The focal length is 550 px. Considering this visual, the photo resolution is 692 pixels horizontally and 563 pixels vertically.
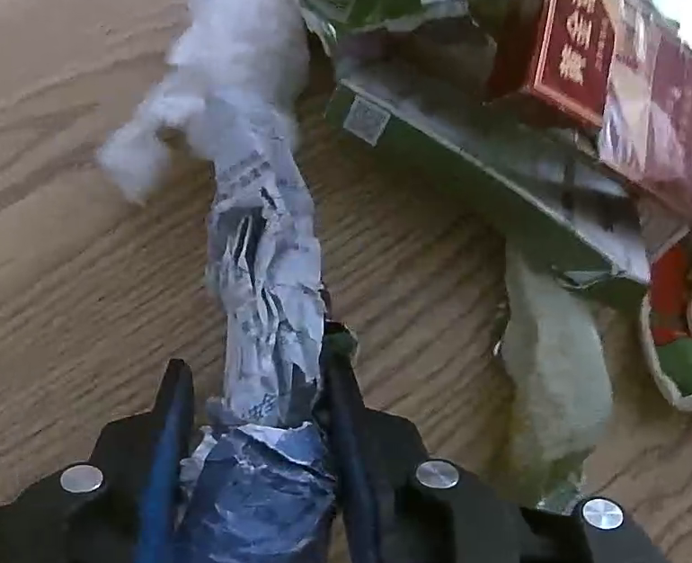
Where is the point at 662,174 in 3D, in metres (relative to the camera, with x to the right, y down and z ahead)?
(0.095, -0.029, 0.143)

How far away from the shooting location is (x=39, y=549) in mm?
58

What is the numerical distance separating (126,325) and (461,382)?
0.093 meters

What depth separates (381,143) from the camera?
14.6 cm

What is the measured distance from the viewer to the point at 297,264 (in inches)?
4.57

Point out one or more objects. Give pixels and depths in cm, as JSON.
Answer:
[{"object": "red box", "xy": [636, 75], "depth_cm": 13.5}]

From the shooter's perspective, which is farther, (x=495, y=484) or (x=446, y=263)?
(x=446, y=263)

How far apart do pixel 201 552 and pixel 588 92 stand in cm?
13.5

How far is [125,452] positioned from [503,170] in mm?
110

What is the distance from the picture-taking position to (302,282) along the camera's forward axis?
11.5 cm

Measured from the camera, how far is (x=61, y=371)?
13.1 centimetres

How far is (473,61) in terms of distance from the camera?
0.147m

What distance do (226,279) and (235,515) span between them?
49 millimetres

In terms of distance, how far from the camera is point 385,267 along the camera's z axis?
0.161 metres

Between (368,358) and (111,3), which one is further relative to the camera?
(111,3)

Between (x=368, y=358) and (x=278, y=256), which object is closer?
(x=278, y=256)

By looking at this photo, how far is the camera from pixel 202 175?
16.3 centimetres

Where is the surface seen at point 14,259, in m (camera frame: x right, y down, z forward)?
(-0.096, -0.005, 0.141)
